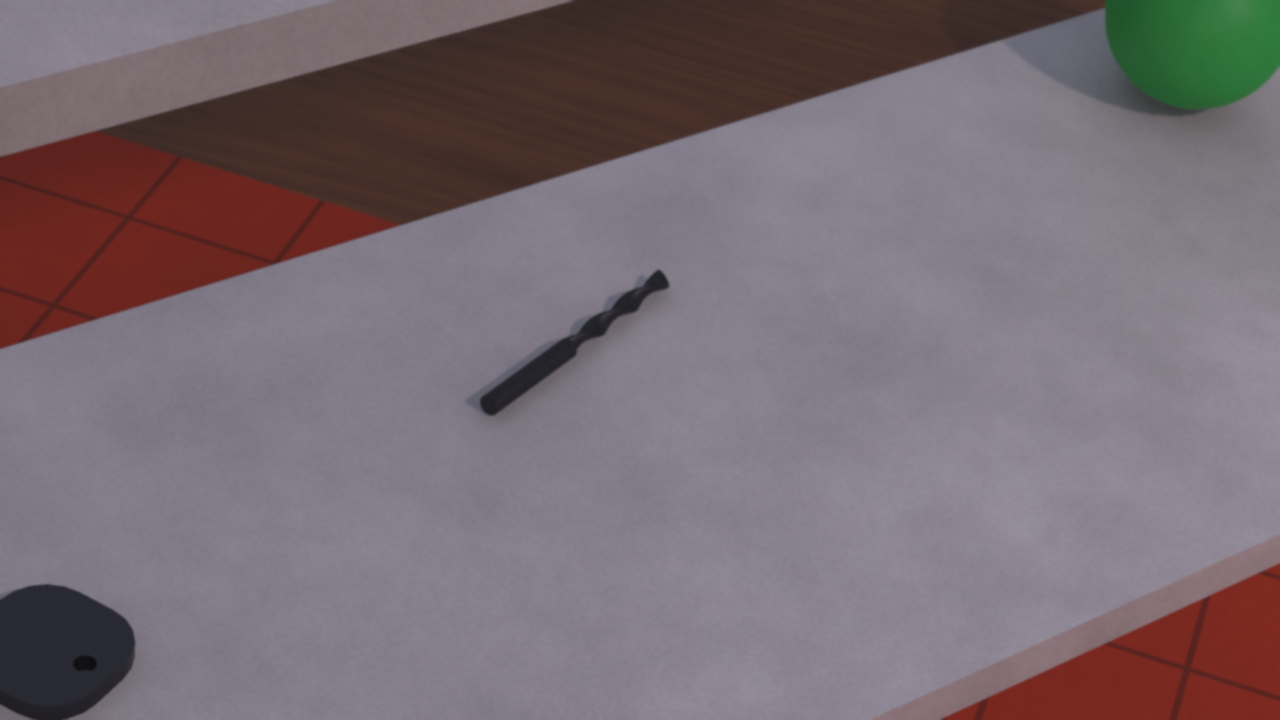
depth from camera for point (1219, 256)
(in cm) approx. 63.4 cm
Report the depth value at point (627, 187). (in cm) approx. 62.7 cm
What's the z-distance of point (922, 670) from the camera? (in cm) approx. 52.4 cm
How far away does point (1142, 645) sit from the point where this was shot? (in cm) approx. 54.9 cm
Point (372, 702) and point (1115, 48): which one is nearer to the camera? point (372, 702)
